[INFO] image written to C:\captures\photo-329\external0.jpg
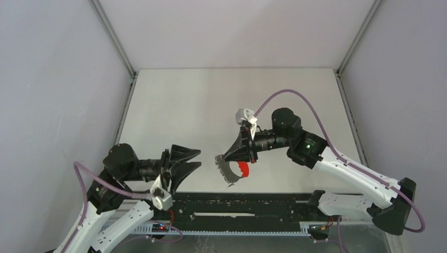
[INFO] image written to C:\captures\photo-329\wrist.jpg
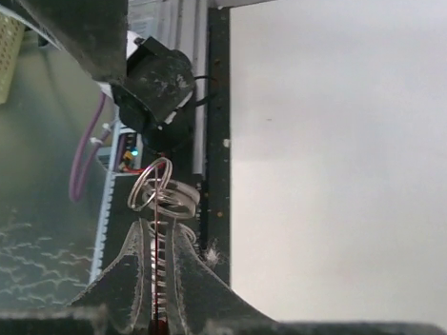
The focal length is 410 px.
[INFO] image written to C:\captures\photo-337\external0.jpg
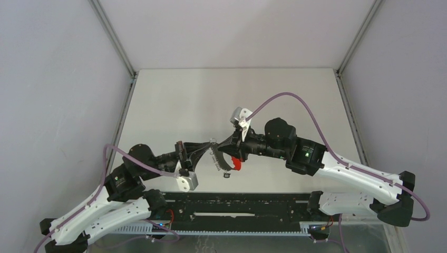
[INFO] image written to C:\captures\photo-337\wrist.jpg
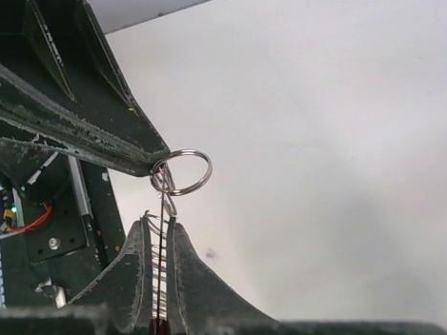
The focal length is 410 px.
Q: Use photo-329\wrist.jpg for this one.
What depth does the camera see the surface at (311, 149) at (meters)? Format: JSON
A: {"value_m": 0.514}
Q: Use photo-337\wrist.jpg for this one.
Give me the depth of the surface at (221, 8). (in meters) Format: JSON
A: {"value_m": 0.676}
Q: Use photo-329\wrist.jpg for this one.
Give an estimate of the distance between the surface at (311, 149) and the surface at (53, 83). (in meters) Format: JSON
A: {"value_m": 0.424}
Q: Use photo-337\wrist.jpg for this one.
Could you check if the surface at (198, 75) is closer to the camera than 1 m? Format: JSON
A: {"value": true}
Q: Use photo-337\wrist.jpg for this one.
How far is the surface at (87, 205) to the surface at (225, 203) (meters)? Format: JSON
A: {"value_m": 0.172}
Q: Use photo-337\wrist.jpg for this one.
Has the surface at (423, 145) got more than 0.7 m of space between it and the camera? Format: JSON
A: {"value": false}
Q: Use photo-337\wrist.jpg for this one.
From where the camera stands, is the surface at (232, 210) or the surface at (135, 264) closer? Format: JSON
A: {"value": "surface at (135, 264)"}
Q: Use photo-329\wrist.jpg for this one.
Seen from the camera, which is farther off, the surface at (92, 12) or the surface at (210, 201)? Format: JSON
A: {"value": "surface at (210, 201)"}
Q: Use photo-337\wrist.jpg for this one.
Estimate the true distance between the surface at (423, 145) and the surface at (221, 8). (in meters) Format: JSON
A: {"value_m": 0.364}
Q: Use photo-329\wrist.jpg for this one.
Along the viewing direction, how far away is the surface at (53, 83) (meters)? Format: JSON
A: {"value_m": 0.651}
